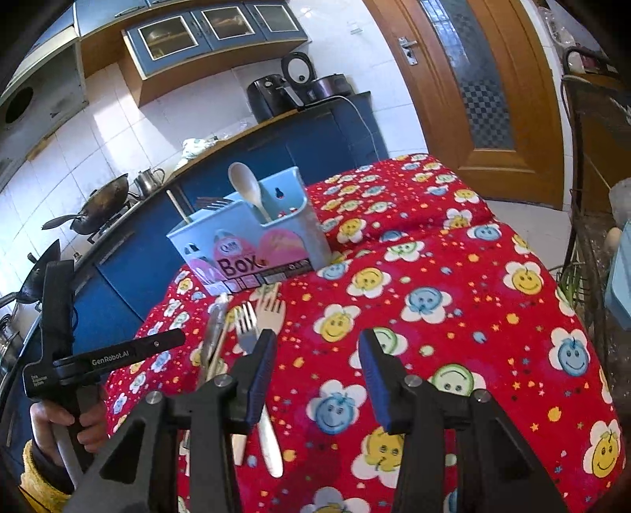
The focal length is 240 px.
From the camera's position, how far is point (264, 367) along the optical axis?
93 millimetres

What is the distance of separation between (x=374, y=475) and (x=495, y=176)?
4.874ft

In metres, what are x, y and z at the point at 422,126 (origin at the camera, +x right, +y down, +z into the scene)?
(0.612, -0.856, 1.109)

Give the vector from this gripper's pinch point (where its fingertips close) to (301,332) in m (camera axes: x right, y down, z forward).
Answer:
(-0.014, 0.014, 0.076)

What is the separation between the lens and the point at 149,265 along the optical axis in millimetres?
652

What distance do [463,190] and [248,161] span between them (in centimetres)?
78.3

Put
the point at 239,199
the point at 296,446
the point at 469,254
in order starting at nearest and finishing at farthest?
the point at 296,446 < the point at 469,254 < the point at 239,199

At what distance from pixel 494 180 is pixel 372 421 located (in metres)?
1.466

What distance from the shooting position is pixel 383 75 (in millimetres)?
1030

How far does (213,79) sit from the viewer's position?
39.57 inches

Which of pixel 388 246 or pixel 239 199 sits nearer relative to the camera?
pixel 388 246

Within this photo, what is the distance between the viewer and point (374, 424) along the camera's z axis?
11.8 cm

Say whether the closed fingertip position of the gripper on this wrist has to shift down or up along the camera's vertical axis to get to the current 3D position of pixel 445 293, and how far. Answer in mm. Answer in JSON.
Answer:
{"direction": "up", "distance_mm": 22}

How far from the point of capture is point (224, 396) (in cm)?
6.9

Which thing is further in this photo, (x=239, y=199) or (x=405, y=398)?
(x=239, y=199)

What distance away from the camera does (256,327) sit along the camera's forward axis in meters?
0.223

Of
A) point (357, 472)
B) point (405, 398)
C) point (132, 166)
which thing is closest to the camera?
point (405, 398)

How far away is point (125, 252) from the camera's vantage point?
0.586m

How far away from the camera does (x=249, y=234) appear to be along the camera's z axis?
0.254m

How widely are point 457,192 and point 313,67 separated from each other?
1.621 meters

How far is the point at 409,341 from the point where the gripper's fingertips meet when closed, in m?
0.067

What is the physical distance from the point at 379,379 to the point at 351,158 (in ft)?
4.310

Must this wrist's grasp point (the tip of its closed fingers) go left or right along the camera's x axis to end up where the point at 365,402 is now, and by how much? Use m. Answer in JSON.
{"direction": "right", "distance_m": 0.029}

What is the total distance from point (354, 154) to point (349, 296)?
3.990 ft

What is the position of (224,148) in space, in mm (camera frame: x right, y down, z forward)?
(-330, -454, 743)

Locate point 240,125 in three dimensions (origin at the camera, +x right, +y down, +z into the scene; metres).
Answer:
(-0.459, -0.905, 1.222)
